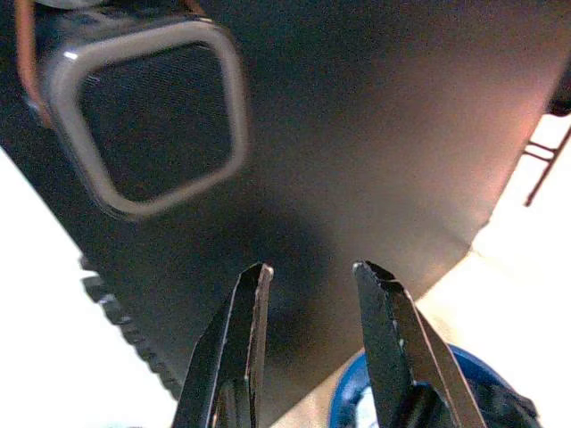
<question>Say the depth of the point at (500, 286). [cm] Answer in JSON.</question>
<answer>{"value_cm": 94.5}</answer>
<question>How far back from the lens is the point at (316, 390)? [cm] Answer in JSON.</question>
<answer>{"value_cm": 82.0}</answer>
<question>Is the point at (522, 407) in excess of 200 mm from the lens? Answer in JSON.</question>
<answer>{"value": true}</answer>
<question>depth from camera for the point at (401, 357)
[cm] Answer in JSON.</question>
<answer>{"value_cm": 7.3}</answer>
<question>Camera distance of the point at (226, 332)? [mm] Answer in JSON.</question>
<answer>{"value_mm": 77}</answer>
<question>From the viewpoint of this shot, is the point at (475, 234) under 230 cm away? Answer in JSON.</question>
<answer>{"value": true}</answer>
